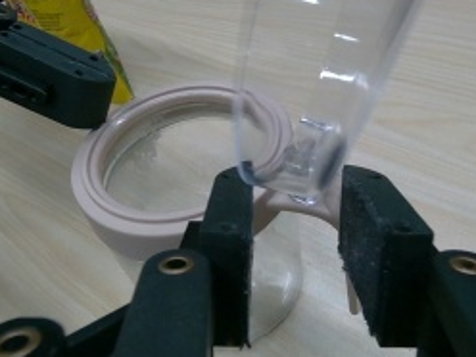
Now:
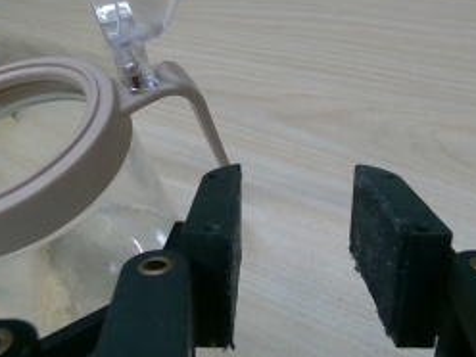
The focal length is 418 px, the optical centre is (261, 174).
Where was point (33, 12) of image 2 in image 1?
[134, 11]
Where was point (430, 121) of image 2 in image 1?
out of view
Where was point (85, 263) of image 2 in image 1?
hidden
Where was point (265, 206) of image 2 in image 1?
hidden
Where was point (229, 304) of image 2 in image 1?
on the gripper
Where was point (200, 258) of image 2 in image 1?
on the gripper
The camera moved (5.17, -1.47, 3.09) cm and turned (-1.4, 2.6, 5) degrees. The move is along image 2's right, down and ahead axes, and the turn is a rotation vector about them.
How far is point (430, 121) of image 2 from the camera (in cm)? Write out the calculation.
Match in image 1: out of view, so can't triangulate
Depth: about 23.5 cm
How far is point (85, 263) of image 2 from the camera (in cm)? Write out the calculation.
Match in image 1: hidden, so can't triangulate
Depth: about 20.2 cm
